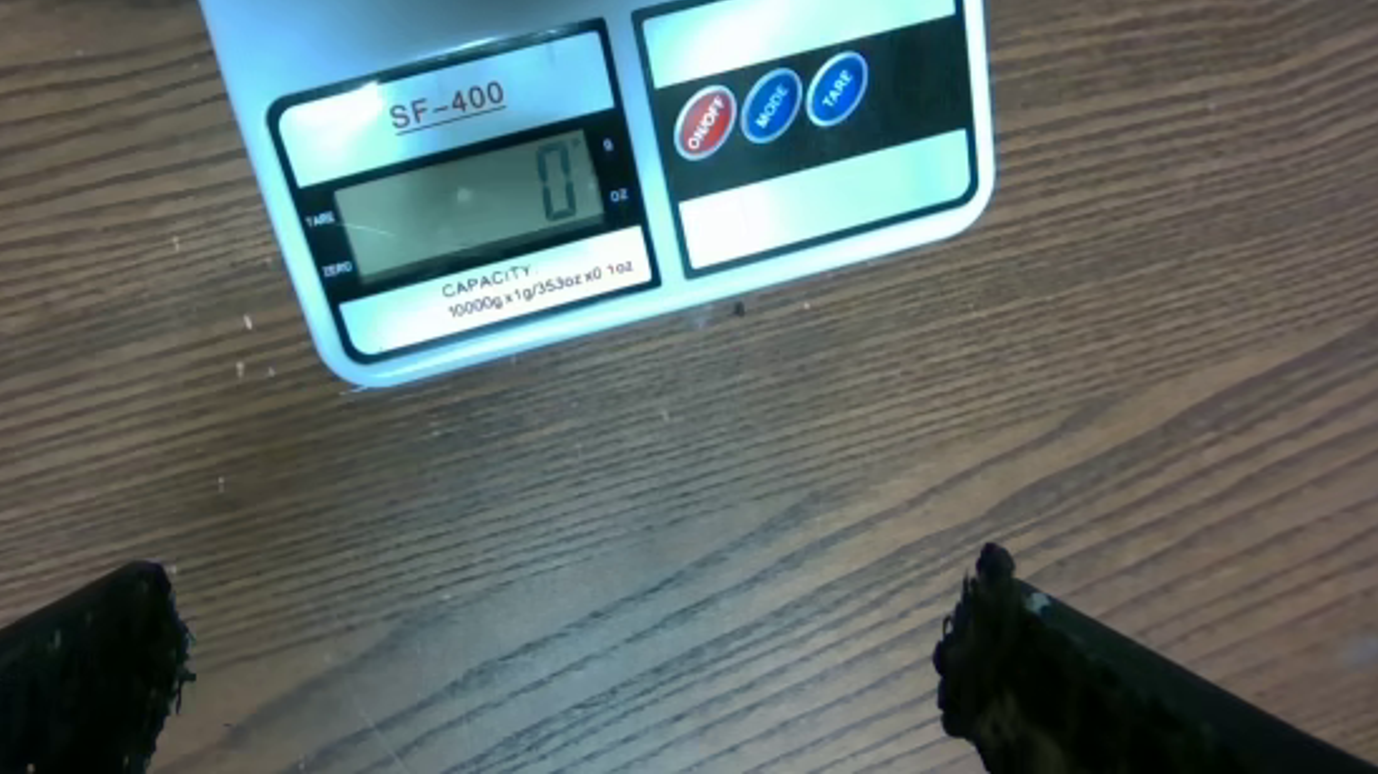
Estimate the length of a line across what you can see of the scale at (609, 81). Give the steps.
Physical span: about 15.4 cm
Edges: (242, 128), (992, 128)
Span in the image = 992 - 242 = 750 px
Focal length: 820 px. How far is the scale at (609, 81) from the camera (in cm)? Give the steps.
Distance = focal length * physical span / span in the image = 820 * 15.4 / 750 = 16.8 cm
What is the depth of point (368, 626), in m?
0.198
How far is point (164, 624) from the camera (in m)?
0.094
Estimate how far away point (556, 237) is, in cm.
17.0
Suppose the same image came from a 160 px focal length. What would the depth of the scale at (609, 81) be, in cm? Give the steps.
Distance = focal length * physical span / span in the image = 160 * 15.4 / 750 = 3.3 cm
